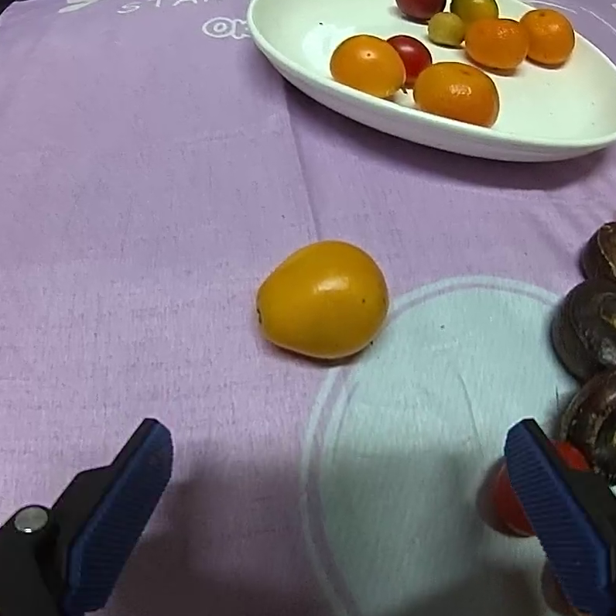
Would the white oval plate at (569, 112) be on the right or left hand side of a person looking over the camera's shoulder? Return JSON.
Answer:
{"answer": "right"}
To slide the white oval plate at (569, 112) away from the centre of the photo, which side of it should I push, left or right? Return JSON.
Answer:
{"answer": "left"}
